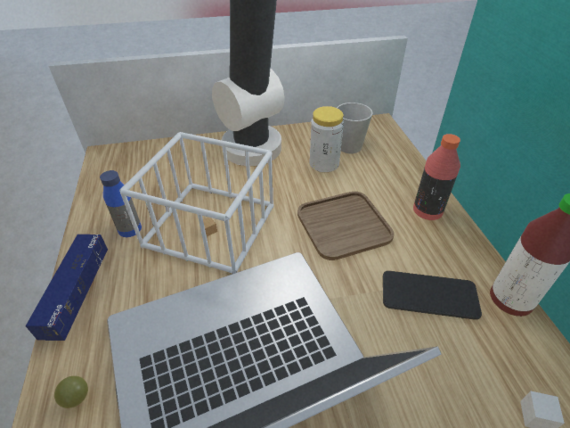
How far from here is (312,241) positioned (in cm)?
75.5

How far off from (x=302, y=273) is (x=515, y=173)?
0.59 m

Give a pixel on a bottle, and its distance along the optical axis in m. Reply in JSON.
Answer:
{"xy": [539, 258], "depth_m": 0.552}

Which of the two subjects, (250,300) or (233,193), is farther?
(233,193)

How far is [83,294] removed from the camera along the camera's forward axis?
26.16 inches

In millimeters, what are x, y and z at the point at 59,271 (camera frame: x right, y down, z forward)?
(-369, 94, 659)

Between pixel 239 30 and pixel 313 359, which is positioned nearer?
pixel 313 359

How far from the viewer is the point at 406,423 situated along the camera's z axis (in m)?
0.52

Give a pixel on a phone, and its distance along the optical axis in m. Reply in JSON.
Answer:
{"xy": [431, 294], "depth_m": 0.659}

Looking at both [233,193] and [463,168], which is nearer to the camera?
[233,193]

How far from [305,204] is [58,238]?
167.5cm

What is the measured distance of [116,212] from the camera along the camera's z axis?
726 millimetres

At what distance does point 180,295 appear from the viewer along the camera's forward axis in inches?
25.90

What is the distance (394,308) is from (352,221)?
20.8cm

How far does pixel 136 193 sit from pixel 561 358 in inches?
27.55

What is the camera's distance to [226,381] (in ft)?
1.81

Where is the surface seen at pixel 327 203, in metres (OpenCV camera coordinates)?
(0.089, -0.021, 0.833)

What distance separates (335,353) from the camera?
0.58 metres

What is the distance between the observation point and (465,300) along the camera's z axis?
0.65 m

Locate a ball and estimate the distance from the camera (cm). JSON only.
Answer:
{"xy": [70, 391], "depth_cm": 52.2}
